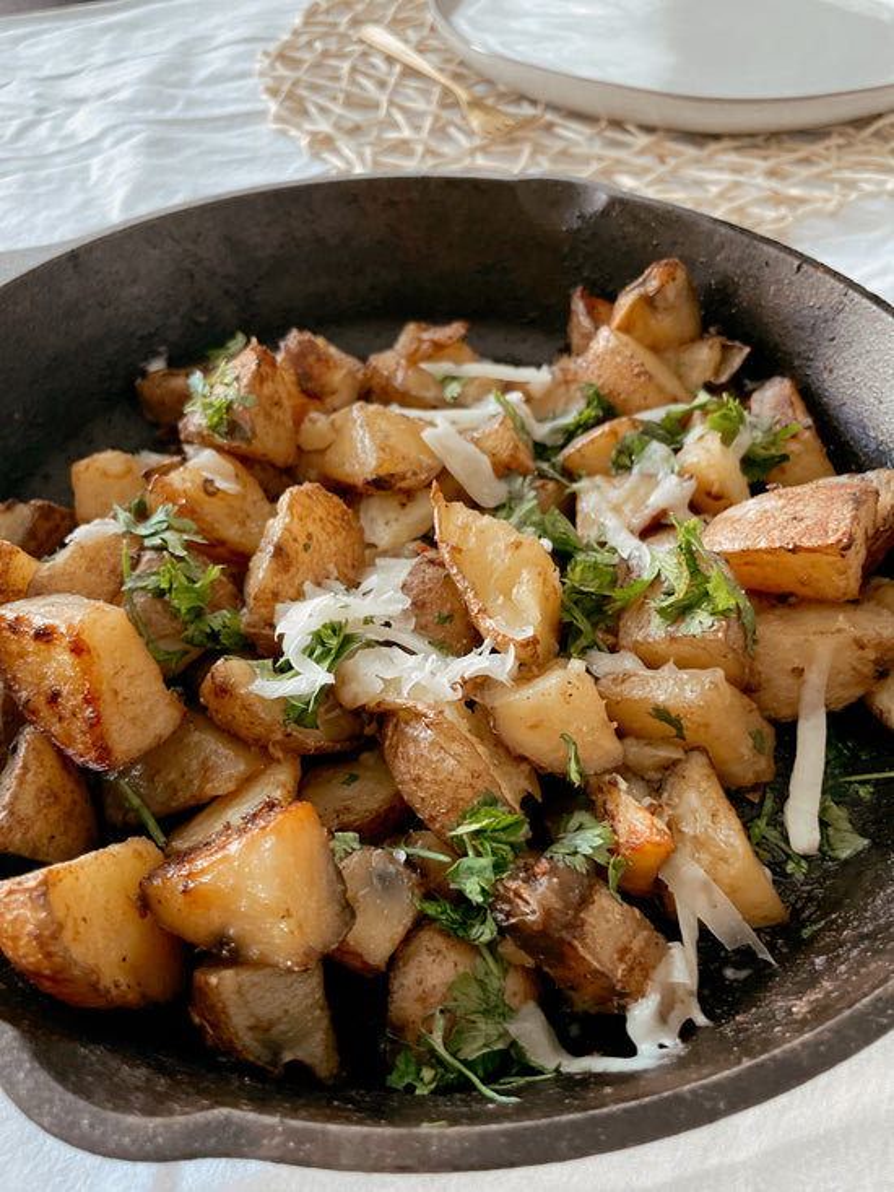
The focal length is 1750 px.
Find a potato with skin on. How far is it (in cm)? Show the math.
Location: (256, 891)
Endpoints: (143, 895), (343, 887)
Span in pixels = sqrt((343 - 143)^2 + (895 - 887)^2) = 200 px
Real span: about 3.8 cm
Distance from the camera = focal length * real span / span in pixels = 1750 * 3.8 / 200 = 33.2 cm
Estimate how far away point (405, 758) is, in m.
0.35
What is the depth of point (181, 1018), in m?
0.34
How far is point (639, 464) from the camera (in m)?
0.43
